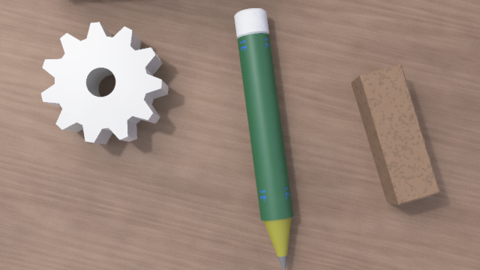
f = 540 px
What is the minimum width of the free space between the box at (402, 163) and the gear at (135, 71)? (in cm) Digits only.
9.5
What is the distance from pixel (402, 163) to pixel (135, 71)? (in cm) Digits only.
13.4
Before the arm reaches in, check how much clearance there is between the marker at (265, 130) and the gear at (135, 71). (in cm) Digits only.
3.9
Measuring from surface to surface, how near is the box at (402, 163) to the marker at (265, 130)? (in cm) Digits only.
3.9
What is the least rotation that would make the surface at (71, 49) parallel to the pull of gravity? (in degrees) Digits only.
90
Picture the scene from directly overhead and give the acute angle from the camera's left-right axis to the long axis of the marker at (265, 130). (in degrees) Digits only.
83
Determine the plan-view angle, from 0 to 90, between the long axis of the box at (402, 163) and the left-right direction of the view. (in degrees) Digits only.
74
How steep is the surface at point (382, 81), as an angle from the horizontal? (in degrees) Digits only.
0
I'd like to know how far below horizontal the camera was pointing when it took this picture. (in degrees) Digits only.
87
